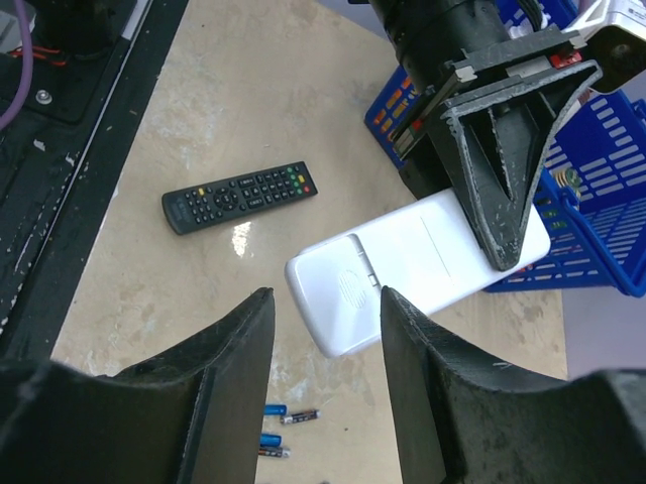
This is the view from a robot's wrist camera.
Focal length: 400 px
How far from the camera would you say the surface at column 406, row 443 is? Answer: I'd estimate 9.7 centimetres.
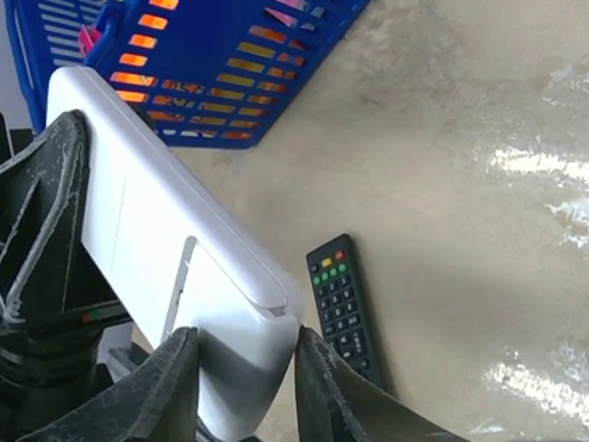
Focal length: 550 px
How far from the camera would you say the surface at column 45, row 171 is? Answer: I'd estimate 18.8 centimetres.
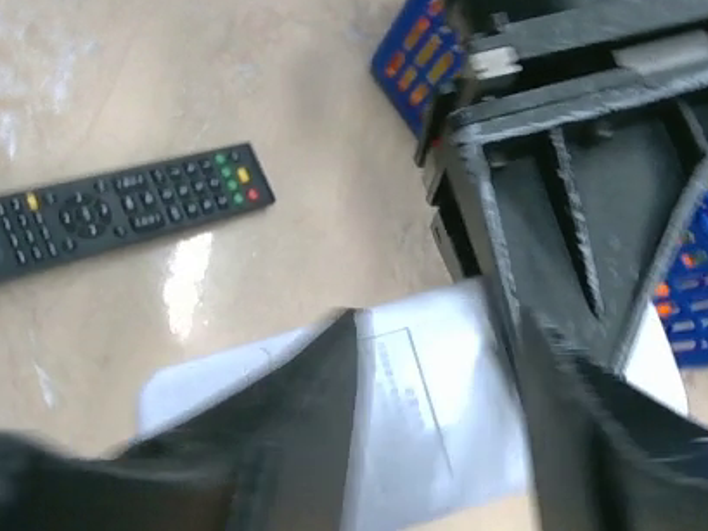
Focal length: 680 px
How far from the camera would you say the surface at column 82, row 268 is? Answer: I'd estimate 42.3 centimetres.
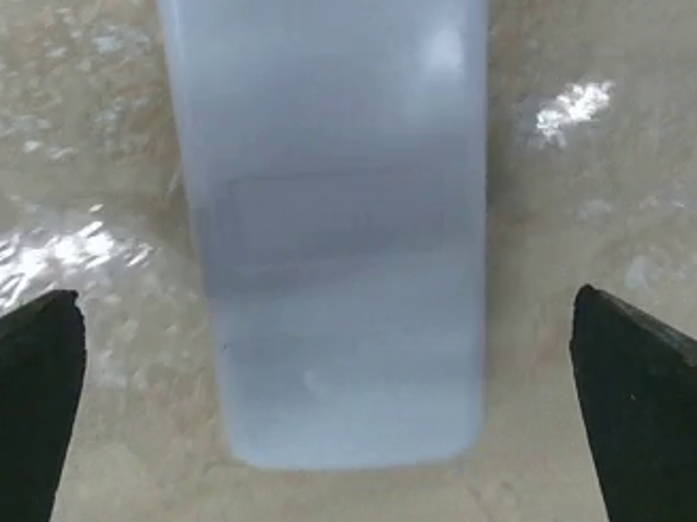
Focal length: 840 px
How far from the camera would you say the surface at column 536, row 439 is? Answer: I'd estimate 19.6 centimetres.
